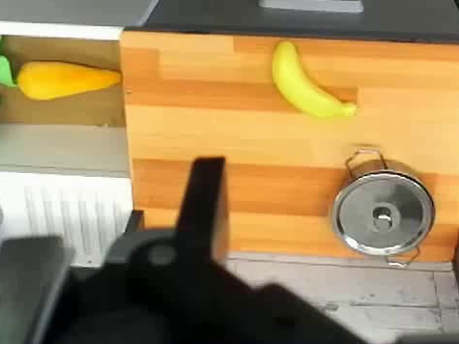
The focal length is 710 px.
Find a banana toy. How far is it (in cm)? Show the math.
Position in the image: (304, 94)
Edges: (273, 56), (334, 116)
Apparent size = sqrt((334 - 273)^2 + (116 - 56)^2) = 86 px
Real size ≈ 7.8 cm
Depth = focal length * real size / apparent size = 710 * 7.8 / 86 = 64.4 cm
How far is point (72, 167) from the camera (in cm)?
74.0
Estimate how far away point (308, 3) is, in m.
0.748
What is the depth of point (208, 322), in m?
0.092
